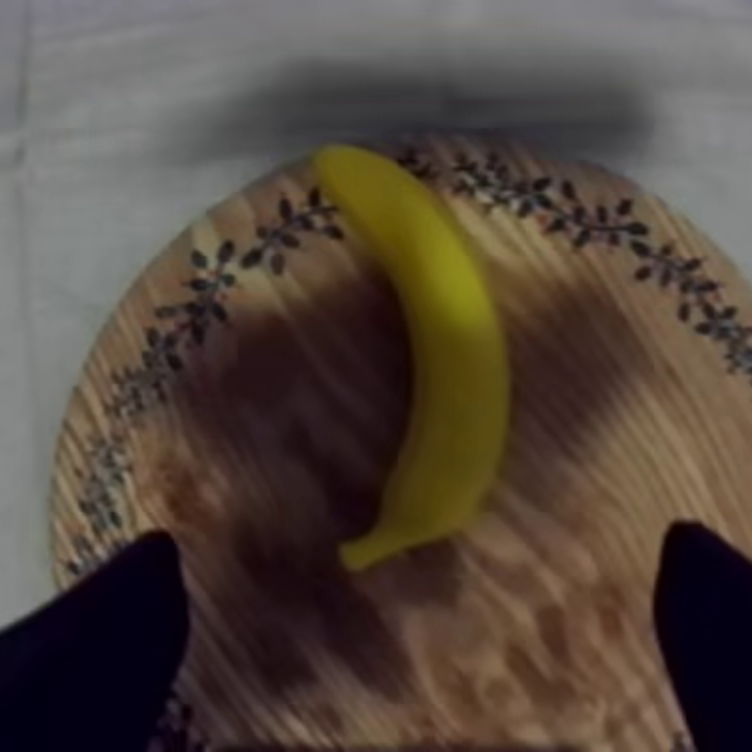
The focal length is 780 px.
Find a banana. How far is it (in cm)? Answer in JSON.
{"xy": [447, 469], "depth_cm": 25.9}
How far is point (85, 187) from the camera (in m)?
0.264
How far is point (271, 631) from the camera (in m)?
0.278
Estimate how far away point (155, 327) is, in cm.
26.4
